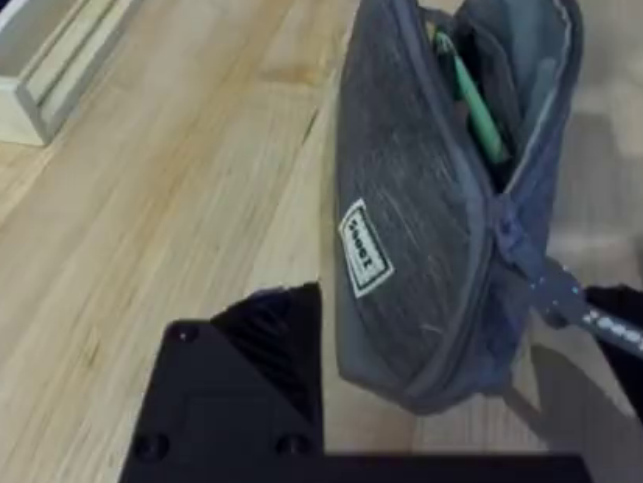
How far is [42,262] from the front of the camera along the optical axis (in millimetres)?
284

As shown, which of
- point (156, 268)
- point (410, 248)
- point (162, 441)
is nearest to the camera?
point (162, 441)

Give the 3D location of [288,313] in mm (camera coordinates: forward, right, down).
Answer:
(174, -10, 22)

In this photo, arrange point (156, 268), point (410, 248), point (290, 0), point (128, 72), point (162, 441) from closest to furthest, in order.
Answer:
point (162, 441) < point (410, 248) < point (156, 268) < point (128, 72) < point (290, 0)

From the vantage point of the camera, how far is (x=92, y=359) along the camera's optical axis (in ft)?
0.831

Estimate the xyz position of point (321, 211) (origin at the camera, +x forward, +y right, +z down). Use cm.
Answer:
(30.0, 0.0, -1.6)

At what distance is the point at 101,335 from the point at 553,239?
0.737 feet

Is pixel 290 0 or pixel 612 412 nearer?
pixel 612 412

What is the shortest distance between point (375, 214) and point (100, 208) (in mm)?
159

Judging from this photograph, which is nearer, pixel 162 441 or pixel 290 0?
pixel 162 441

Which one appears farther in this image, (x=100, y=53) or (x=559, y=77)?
(x=100, y=53)

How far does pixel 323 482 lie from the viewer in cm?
10.8

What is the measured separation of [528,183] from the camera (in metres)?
0.206

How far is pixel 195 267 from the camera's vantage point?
28.1 centimetres

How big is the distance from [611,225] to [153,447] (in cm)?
25.6

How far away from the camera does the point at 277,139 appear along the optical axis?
0.332 metres

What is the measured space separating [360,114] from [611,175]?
0.159 meters

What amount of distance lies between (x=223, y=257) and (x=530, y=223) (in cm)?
15.2

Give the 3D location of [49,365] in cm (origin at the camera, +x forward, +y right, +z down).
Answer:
(25.2, -12.1, 5.5)

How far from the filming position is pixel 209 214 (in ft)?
0.985

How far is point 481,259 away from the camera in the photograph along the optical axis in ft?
0.610

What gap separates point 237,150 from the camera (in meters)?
0.327

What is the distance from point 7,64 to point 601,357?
0.353m
